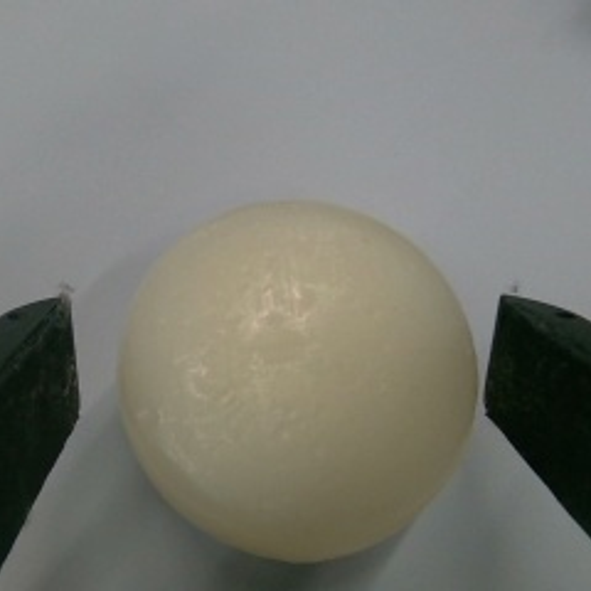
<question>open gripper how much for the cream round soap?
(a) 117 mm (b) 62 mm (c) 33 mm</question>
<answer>b</answer>
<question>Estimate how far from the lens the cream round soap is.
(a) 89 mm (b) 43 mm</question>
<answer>a</answer>
